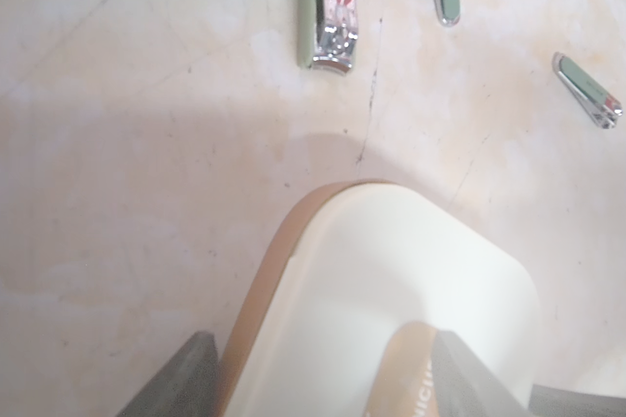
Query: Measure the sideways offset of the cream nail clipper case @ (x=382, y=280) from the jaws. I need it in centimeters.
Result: 1.7 cm to the right
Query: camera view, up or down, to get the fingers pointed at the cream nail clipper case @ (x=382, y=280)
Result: up
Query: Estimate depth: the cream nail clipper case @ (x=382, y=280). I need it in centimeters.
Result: about 9.2 cm
